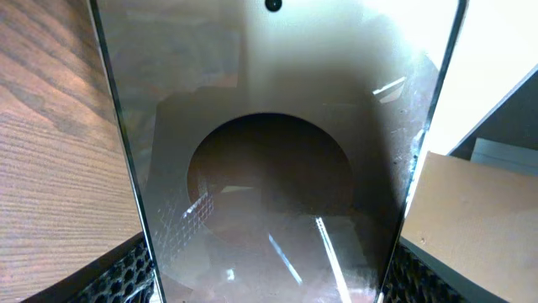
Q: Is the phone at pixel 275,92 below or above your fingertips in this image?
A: above
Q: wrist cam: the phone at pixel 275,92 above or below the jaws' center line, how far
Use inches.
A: up 2.2 inches
